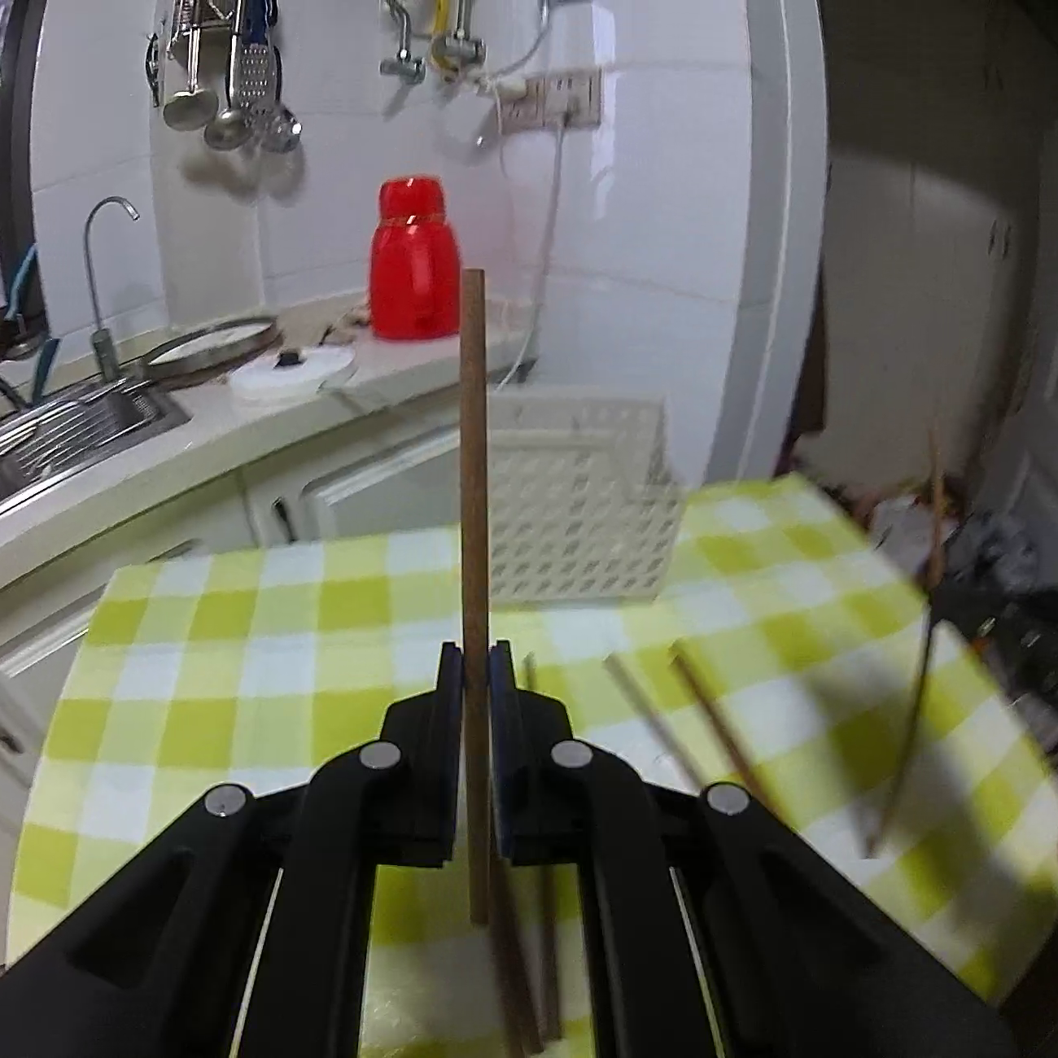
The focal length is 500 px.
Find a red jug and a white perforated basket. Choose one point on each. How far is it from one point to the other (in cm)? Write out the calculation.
Red jug: at (413, 251), depth ~ 57.0 cm
White perforated basket: at (584, 501), depth ~ 32.5 cm
Difference in the image plane ~ 37.6 cm
Depth difference = 57.0 - 32.5 = 24.5 cm
Straight-line distance = sqrt(difference in the image plane**2 + depth difference**2) = sqrt(37.6**2 + 24.5**2) = 44.9 cm
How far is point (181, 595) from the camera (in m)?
0.392
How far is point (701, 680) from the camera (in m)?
0.322
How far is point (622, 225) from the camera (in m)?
0.522
